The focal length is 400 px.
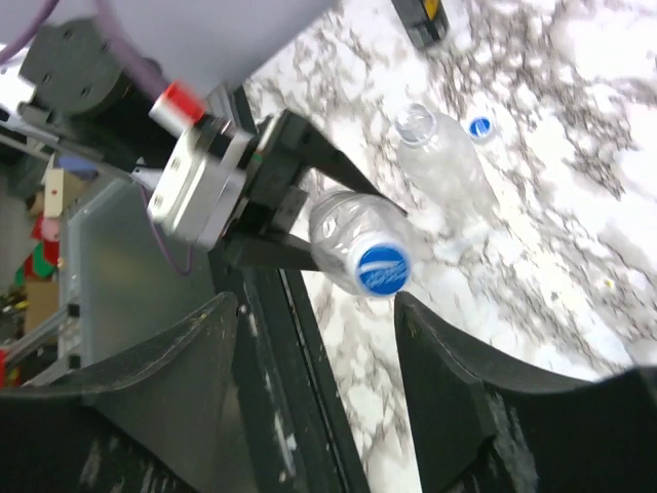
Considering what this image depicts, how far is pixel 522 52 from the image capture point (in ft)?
1.654

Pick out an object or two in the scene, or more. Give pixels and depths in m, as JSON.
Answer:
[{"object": "loose blue cap", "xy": [478, 126], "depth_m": 0.493}]

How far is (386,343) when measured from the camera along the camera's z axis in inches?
19.44

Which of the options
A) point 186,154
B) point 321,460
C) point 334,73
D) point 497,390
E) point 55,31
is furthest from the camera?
point 334,73

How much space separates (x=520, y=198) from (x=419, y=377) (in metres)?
0.411

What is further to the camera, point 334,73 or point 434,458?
point 334,73

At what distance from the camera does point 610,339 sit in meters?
0.380

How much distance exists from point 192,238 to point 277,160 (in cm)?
8.4

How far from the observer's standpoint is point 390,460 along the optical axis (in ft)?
1.490

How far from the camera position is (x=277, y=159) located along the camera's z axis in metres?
0.252

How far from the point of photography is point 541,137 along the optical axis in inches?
18.26

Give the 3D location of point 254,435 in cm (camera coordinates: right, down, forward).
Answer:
(-10.6, 25.8, 55.2)

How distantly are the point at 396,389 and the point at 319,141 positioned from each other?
33.1 cm

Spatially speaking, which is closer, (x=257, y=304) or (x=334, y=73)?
(x=257, y=304)

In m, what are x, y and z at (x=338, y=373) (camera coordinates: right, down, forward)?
(0.009, 0.160, 0.517)

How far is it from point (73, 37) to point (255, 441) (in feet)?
1.659

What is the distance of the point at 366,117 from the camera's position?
1.987 feet

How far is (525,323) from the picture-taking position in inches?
16.61
